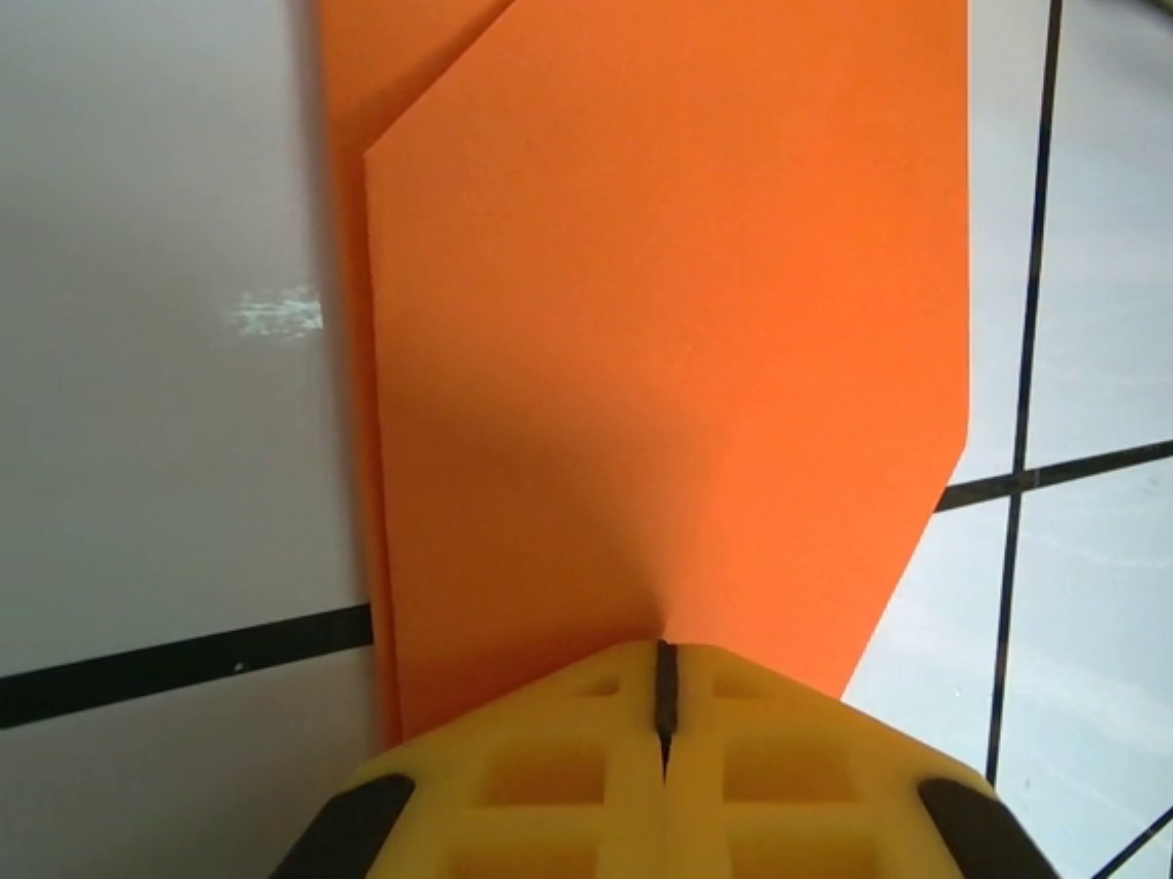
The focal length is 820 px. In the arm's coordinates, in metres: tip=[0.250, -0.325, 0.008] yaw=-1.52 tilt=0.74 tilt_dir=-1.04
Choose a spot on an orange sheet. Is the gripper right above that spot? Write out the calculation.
Orange sheet: at (664, 288)
Where the gripper would land: (648, 676)
Gap right in the picture ≈ 0.002 m
Gap up in the picture ≈ 0.045 m
Picture right, in the arm's axes = (cos(yaw), sin(yaw)) = (cos(-1.52), sin(-1.52)) = (0.051, -0.999)
Picture up, in the arm's axes = (-sin(yaw), cos(yaw)) = (0.999, 0.051)
Move = gap right × picture right + gap up × picture up = 0.002 × (0.051, -0.999) + 0.045 × (0.999, 0.051) = (0.045, 0.000) m
New position = tip + move = (0.250, -0.325) + (0.045, 0.000) = (0.295, -0.325) m
Distance to move = √(0.045² + 0.000²) = 0.045 m
Lined up (within 0.02 m)? 0.045 ≥ 0.02, so no
